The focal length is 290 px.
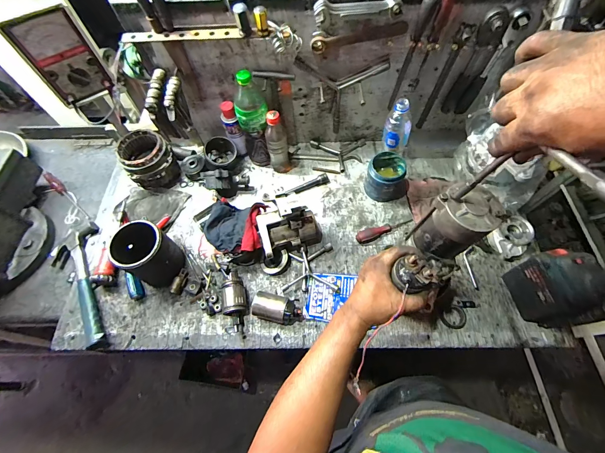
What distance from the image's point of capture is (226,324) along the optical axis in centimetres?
64.6

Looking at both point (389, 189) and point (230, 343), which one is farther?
point (389, 189)

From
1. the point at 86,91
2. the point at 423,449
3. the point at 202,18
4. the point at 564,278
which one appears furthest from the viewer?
the point at 86,91

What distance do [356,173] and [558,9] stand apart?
580 millimetres

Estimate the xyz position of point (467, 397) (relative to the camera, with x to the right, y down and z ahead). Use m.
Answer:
(0.732, 0.760, 1.280)

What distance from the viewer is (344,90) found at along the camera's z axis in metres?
0.70

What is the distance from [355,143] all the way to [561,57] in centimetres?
63.9

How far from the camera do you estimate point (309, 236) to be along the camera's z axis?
675mm

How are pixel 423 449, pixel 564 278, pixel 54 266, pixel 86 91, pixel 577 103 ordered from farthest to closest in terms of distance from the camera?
pixel 54 266 > pixel 86 91 > pixel 564 278 > pixel 423 449 > pixel 577 103

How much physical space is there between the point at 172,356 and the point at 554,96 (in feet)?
5.10

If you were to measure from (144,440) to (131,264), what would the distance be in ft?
3.73

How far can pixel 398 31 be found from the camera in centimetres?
56.5

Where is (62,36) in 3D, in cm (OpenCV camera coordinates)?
(-46.8, -37.2, 56.3)

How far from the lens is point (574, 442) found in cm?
110.9

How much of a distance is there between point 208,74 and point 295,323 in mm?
604

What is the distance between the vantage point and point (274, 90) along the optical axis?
0.69 metres

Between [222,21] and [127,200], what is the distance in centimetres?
50.8

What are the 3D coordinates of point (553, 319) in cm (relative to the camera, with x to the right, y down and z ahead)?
(49.2, 18.3, 56.7)

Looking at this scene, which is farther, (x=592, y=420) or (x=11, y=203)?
(x=592, y=420)

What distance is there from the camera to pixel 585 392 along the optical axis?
3.589 ft

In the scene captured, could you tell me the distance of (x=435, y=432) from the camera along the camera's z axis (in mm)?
328

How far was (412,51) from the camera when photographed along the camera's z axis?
0.61 m

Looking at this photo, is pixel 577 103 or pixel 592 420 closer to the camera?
pixel 577 103
